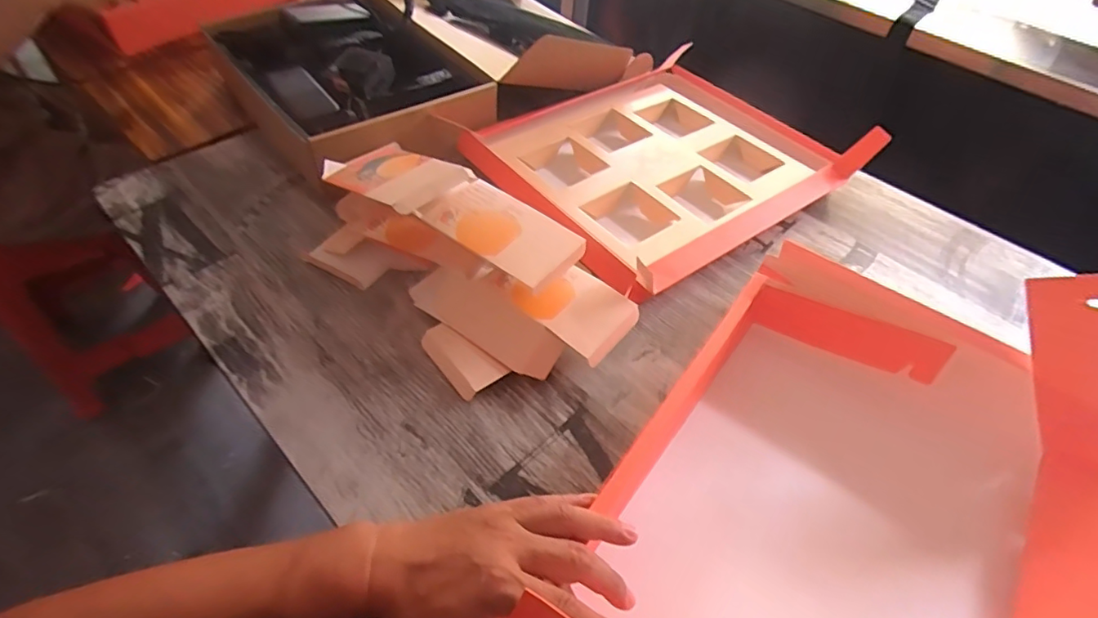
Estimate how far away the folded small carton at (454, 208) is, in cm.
54.5
